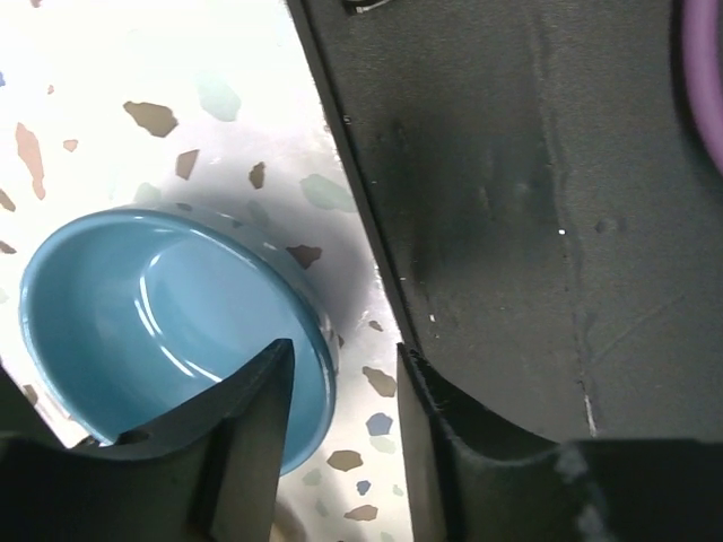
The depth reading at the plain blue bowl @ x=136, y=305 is 19.1 centimeters.
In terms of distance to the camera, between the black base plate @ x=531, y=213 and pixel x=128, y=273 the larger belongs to pixel x=128, y=273.
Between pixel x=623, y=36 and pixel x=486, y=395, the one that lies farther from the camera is pixel x=486, y=395.
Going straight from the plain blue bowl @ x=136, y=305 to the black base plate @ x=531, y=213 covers 16.5 centimeters.
